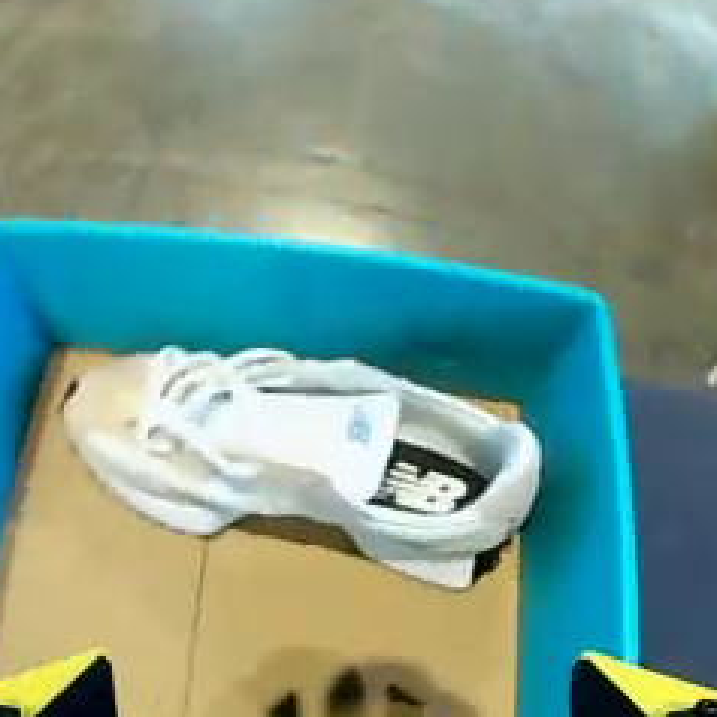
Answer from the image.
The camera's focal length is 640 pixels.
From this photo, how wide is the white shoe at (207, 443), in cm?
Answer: 8.7 centimeters
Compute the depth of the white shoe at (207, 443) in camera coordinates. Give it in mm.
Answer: 328 millimeters
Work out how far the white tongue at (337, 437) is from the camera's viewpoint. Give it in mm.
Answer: 329 millimeters
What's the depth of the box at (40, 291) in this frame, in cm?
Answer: 37.9 centimeters
